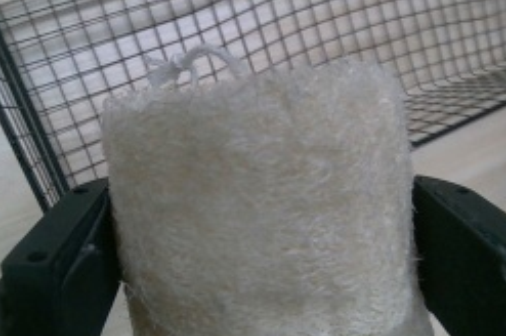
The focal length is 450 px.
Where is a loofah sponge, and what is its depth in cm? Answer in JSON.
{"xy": [261, 175], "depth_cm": 7.2}
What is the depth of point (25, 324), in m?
0.067
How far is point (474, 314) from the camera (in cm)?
7.6
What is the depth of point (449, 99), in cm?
33.1
